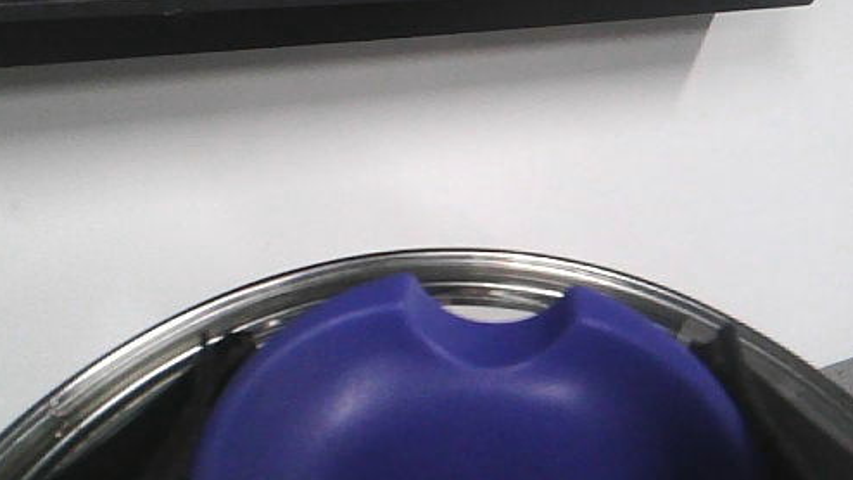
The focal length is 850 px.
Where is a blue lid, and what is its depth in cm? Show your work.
Pixel: (404, 453)
Opposite edges: (202, 439), (750, 439)
Span in pixels = 750 - 202 = 548 px
Actual span ≈ 5.3 cm
Distance from the camera = focal length × actual span / span in pixels = 850 × 5.3 / 548 = 8.2 cm
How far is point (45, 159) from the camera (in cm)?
34.1
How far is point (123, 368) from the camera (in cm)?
13.9
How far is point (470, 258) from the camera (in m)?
0.165
